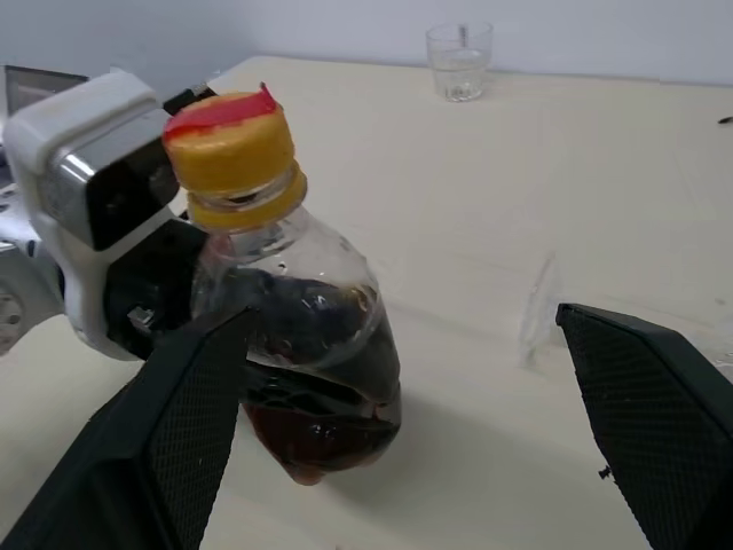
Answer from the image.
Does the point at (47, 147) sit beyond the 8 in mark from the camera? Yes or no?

No.

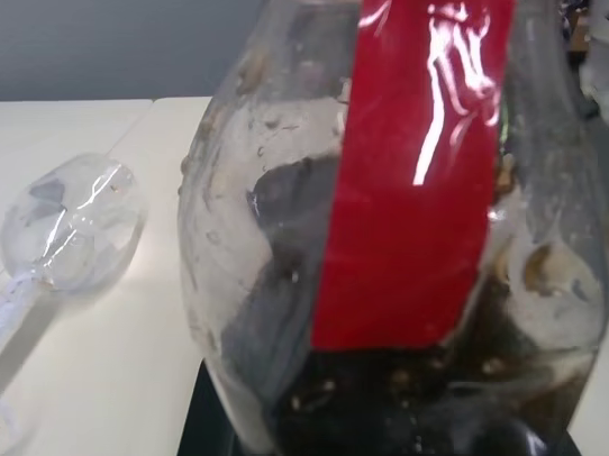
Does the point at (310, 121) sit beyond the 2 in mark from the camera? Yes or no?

Yes.

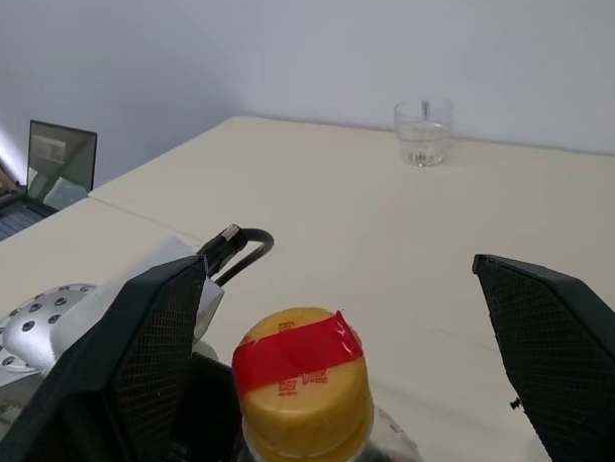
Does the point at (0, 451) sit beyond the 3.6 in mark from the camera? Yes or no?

No.

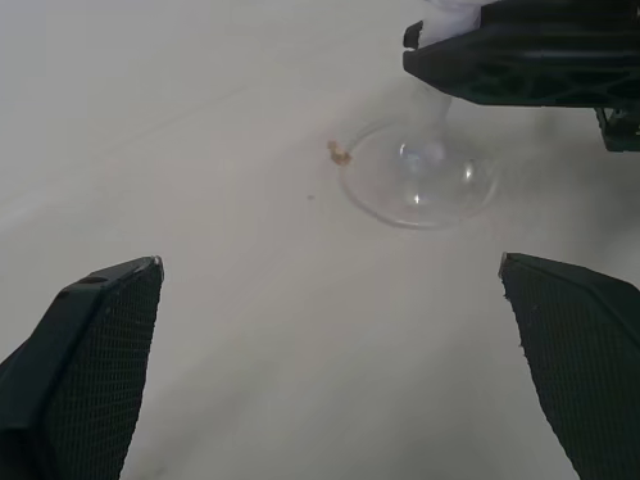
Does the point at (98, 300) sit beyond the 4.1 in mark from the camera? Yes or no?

No.

